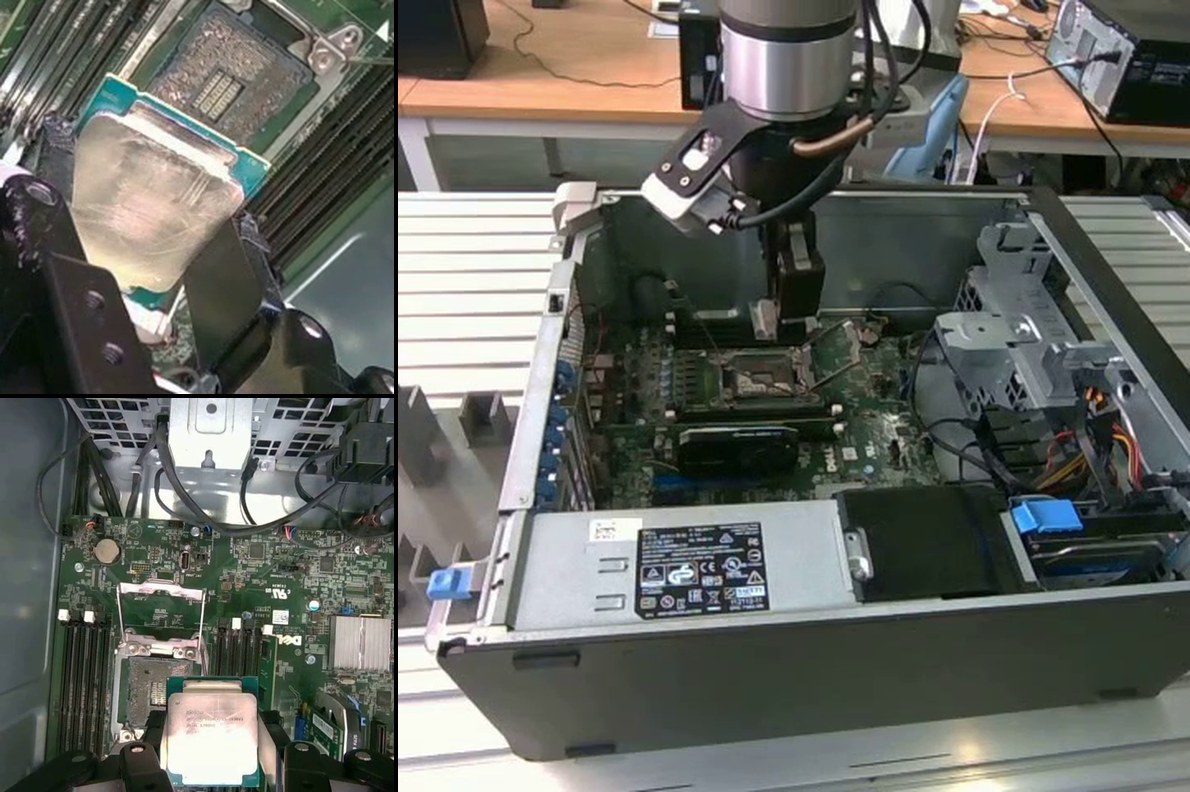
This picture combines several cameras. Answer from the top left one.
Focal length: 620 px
Please give distance of the cpu at x=152, y=202 from the surface at x=252, y=355. Use millimeters. Tell me briefly.
Answer: 44 millimetres or so.
In this image, is the cpu at x=152, y=202 over 230 millimetres away from the camera?
Answer: no
Is the surface at x=25, y=360 out past 40 millimetres from the camera?
Answer: yes
Is the surface at x=74, y=14 nearer to the camera than the surface at x=252, y=355, or the other way round? Answer in a sentence.
Answer: The surface at x=252, y=355 is closest.
Less than 520 millimetres between the lens and the surface at x=310, y=311?
Answer: yes
Find the distance between the surface at x=274, y=61 and the camera. Use millimeters. Tell me briefly.
Answer: Close to 251 millimetres.
